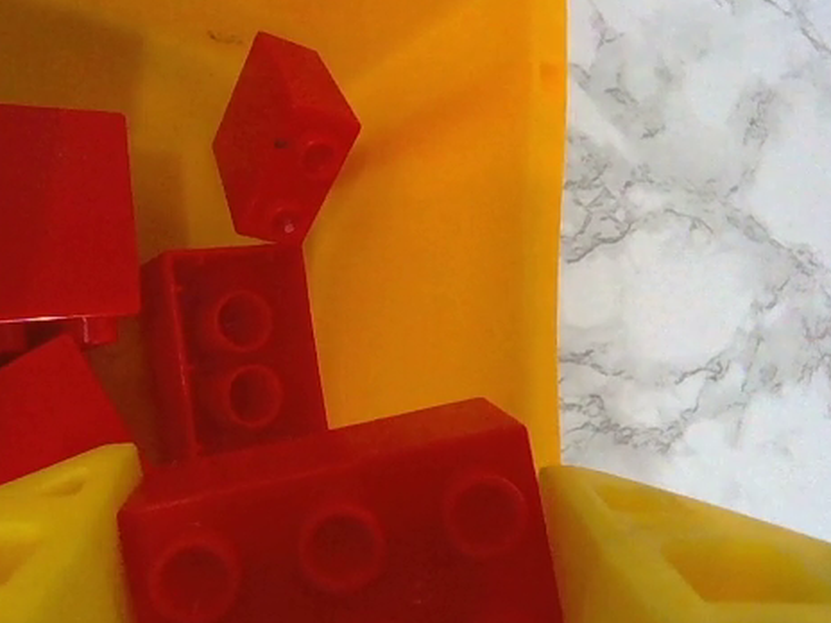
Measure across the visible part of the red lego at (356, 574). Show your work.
Physical span ≈ 4.7 cm
Endpoints: (137, 614), (546, 540)
Span in the image = √((546 − 137)² + (614 − 540)²) = 416 px
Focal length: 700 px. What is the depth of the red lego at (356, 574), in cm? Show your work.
Distance from the camera = focal length × physical span ÷ span in the image = 700 × 4.7 ÷ 416 = 7.9 cm
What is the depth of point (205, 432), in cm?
13.7
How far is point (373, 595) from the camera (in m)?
0.079
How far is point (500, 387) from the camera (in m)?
0.122
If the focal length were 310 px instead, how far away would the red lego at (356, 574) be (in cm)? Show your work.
Distance from the camera = focal length × physical span ÷ span in the image = 310 × 4.7 ÷ 416 = 3.5 cm
